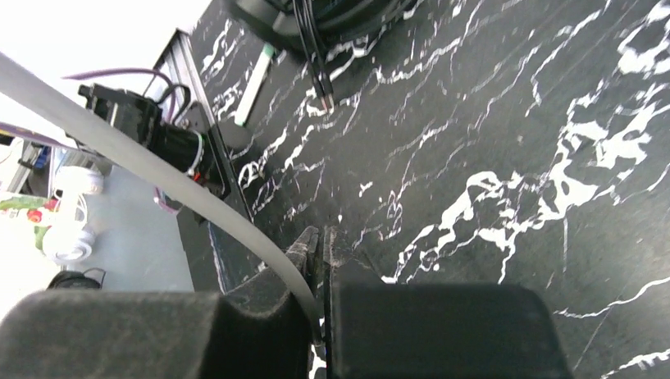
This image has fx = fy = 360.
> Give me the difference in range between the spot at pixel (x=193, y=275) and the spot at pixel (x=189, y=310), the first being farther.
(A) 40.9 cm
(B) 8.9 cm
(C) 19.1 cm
A
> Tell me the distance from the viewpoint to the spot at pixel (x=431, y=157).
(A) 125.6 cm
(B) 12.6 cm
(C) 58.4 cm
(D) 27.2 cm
D
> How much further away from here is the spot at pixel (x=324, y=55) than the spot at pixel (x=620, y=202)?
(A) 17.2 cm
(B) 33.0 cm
A
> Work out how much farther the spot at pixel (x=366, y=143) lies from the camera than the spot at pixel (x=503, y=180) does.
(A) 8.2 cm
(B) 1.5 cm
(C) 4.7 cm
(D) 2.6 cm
A
